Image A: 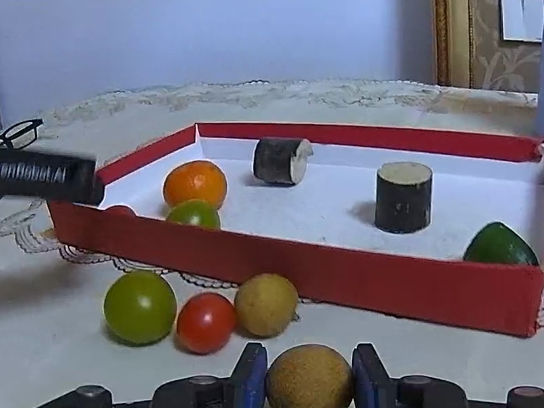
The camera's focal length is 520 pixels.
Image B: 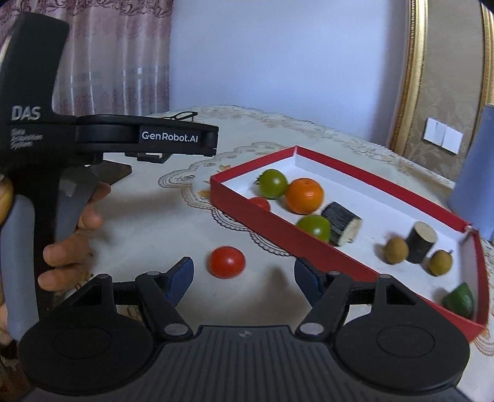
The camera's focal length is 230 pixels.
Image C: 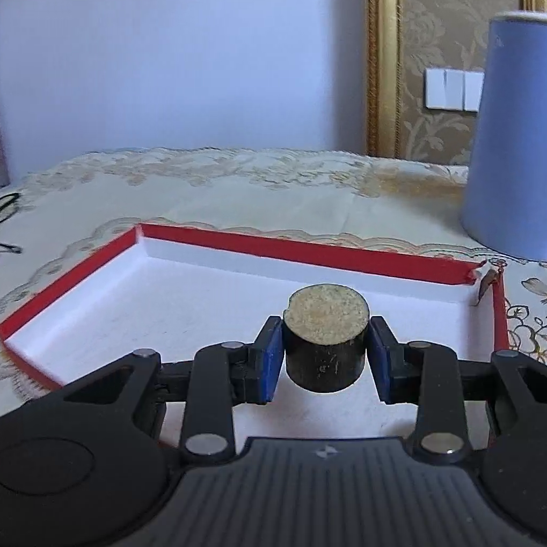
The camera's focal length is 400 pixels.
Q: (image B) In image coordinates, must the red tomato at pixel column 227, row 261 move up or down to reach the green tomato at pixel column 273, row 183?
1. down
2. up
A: 2
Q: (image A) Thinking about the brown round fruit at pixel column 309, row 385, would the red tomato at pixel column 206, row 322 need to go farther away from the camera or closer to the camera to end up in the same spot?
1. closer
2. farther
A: 1
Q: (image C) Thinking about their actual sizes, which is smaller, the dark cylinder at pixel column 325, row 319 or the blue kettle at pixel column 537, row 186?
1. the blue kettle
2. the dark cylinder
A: 2
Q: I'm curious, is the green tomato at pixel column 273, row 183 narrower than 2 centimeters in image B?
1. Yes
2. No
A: 2
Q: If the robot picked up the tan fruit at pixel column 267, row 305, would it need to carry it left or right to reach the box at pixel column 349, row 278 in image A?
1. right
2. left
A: 1
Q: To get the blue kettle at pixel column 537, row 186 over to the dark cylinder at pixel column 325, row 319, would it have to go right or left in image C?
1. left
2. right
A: 1
